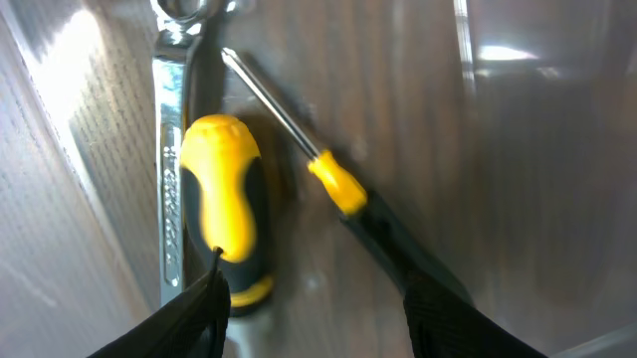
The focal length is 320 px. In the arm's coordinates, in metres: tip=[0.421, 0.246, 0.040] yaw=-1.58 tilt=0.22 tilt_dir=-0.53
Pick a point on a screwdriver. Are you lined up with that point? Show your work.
Screwdriver: pixel (368, 217)
Going straight down, the gripper lands at: (302, 229)
Gap right in the picture ≈ 0.027 m
Gap up in the picture ≈ 0.008 m
Picture right, in the arm's axes = (cos(yaw), sin(yaw)) = (cos(-1.58), sin(-1.58)) = (-0.009, -1.000)
Picture up, in the arm's axes = (-sin(yaw), cos(yaw)) = (1.000, -0.009)
Move = gap right × picture right + gap up × picture up = 0.027 × (-0.009, -1.000) + 0.008 × (1.000, -0.009) = (0.008, -0.027) m
Goal = tip + move = (0.421, 0.246) + (0.008, -0.027) = (0.429, 0.219) m
Length of the move = √(0.008² + (-0.027)²) = 0.028 m
Lined up (within 0.02 m)? 0.028 ≥ 0.02, so no
